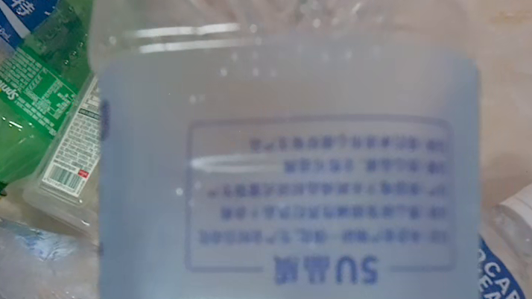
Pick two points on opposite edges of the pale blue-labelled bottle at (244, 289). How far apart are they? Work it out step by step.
Actual size ≈ 4.7 cm
Edge pixels: (101, 291), (475, 288)
Apparent size = √((475 − 101)² + (291 − 288)²) = 374 px
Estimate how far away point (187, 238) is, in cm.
6.0
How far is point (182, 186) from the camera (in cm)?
6.1
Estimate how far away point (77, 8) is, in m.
0.31
